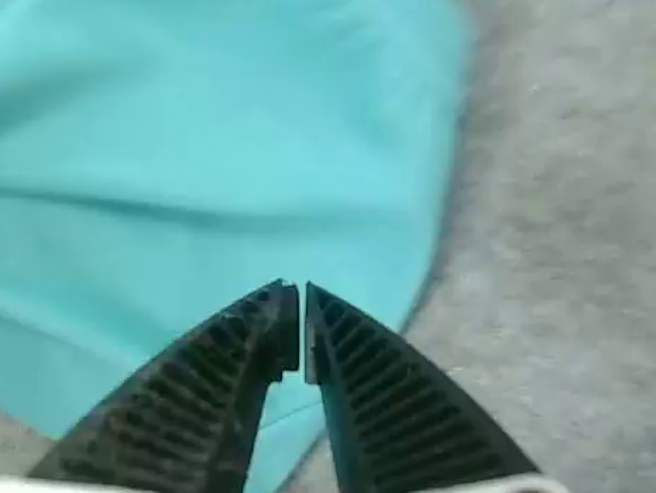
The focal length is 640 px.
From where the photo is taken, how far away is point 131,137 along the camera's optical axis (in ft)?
0.702

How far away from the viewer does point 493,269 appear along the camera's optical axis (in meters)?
0.223

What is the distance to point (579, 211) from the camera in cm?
21.9

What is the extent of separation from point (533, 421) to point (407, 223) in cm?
8.6

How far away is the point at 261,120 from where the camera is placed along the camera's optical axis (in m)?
0.213

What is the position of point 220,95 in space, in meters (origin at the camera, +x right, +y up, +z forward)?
(-0.036, 0.050, 0.212)

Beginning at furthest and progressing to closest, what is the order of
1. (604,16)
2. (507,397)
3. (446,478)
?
(507,397) > (604,16) > (446,478)

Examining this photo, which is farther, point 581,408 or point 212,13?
point 581,408

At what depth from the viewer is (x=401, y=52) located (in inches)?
8.13

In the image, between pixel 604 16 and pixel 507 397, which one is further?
pixel 507 397

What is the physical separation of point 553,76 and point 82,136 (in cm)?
15.7

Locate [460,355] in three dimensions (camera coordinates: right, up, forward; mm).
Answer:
(47, -38, 230)

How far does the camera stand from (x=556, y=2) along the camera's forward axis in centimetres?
20.4

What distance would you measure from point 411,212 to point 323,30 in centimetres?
6.7

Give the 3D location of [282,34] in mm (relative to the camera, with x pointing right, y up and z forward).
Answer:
(-15, 70, 207)

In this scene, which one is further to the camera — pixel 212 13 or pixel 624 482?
pixel 624 482

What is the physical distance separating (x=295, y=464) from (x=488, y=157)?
0.426 feet

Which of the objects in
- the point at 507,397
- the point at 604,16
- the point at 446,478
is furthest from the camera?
the point at 507,397

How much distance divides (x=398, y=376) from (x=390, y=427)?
1.1cm

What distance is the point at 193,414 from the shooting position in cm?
9.4

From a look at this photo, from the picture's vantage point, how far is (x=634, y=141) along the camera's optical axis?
21.3 cm

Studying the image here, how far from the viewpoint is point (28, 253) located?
22.4 cm

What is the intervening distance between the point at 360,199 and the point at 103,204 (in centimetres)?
8.7
